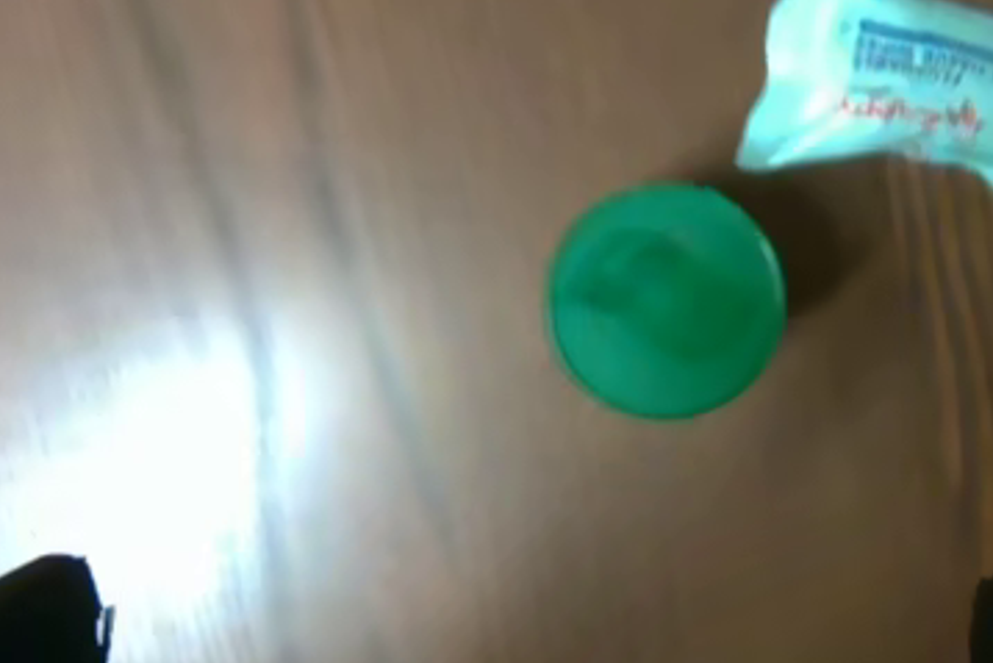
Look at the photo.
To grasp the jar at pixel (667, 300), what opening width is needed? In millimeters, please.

64 mm

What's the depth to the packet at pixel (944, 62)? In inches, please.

I'd estimate 10.8 in.

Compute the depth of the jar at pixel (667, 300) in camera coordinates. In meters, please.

Its depth is about 0.243 m.

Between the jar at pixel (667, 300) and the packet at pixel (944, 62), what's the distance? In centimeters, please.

I get 11.9 cm.

